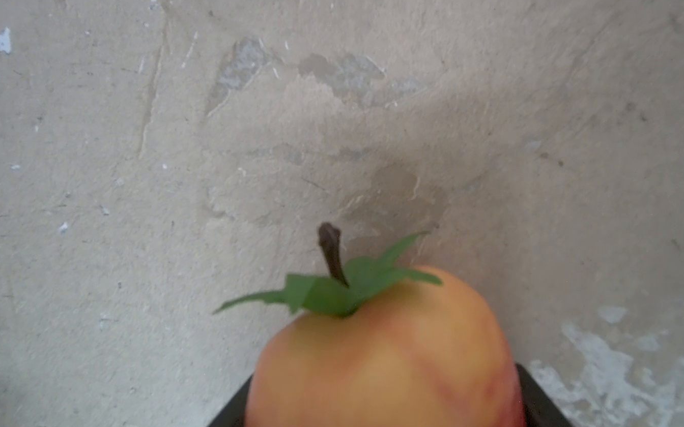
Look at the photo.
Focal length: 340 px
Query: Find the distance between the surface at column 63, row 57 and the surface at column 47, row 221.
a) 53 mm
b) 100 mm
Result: a)
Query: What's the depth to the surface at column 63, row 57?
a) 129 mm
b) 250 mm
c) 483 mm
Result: a)
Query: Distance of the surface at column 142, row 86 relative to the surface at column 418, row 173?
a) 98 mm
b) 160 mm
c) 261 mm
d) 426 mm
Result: a)
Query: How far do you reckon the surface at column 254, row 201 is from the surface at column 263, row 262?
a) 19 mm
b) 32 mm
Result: a)
